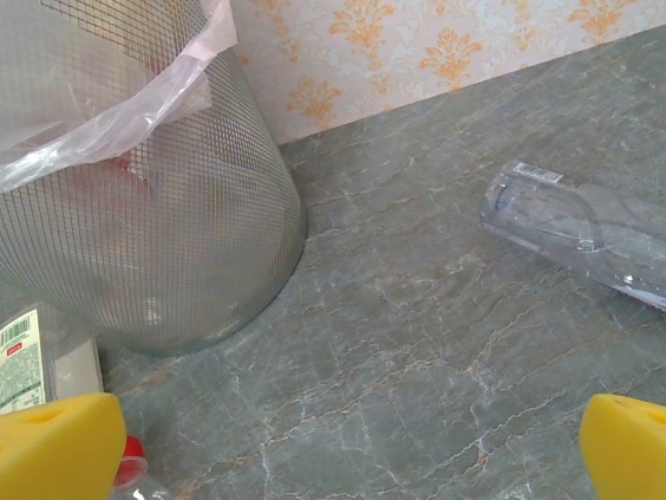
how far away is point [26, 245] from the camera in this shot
Roughly 26.0 cm from the viewpoint.
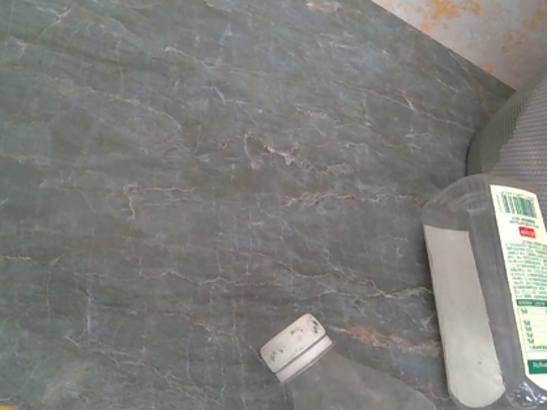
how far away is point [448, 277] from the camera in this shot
Roughly 30.3 cm from the viewpoint.
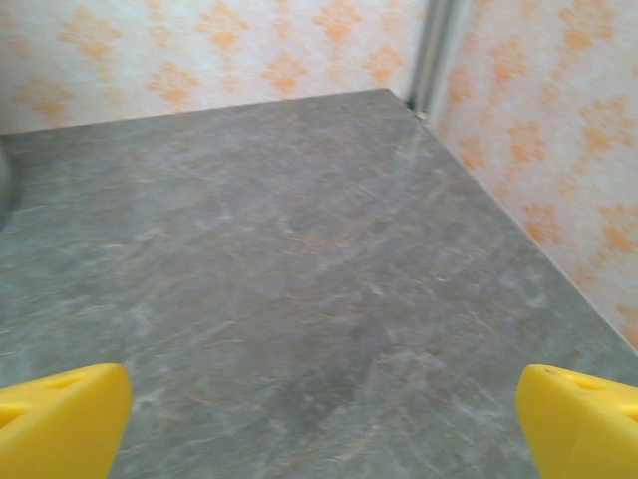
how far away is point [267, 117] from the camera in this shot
Roughly 50.5 cm from the viewpoint.
